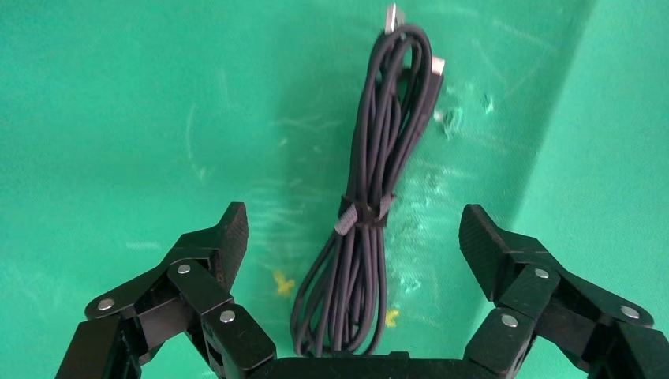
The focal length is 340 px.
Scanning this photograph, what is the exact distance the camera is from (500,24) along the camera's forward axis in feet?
0.67

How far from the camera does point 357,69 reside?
208mm

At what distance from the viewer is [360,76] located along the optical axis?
0.684 feet
